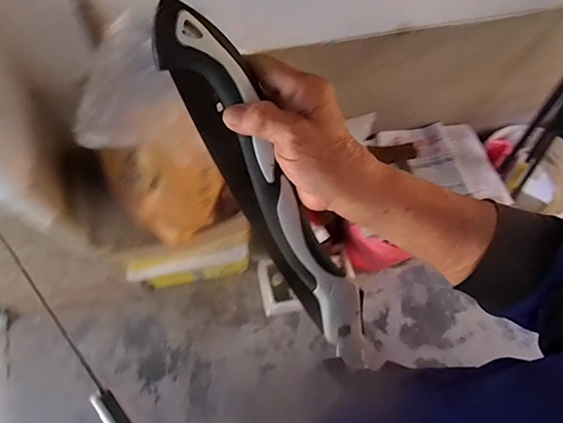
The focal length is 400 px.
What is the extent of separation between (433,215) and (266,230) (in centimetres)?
13.3

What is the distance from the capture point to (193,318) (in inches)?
54.04

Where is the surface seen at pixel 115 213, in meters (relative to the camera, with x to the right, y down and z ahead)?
(-0.361, 0.006, 0.857)

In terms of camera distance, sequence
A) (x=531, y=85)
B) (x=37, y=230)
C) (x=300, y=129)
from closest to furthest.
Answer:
(x=300, y=129)
(x=37, y=230)
(x=531, y=85)

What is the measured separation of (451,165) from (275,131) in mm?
974

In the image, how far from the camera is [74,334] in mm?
1320

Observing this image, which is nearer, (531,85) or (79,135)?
(79,135)

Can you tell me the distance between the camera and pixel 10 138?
0.658m

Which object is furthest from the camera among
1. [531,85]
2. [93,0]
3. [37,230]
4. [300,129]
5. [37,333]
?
[37,333]

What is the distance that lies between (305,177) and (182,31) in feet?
0.428

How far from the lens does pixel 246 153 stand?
0.316 meters

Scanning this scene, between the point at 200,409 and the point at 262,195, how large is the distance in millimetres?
1199

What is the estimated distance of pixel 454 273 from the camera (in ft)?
1.139

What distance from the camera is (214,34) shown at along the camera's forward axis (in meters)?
0.284

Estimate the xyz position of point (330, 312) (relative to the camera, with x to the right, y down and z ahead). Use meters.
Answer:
(0.045, 0.095, 0.380)

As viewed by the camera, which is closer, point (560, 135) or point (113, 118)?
point (113, 118)

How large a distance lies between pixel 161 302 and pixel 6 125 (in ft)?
2.796

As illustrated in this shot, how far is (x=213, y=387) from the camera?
1.326 meters

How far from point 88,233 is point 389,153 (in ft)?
2.595

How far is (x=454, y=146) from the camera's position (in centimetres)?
115.8

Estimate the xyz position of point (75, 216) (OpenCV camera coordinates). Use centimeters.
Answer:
(-41.7, 1.0, 79.2)

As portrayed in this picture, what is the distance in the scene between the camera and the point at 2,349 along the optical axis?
1280 millimetres
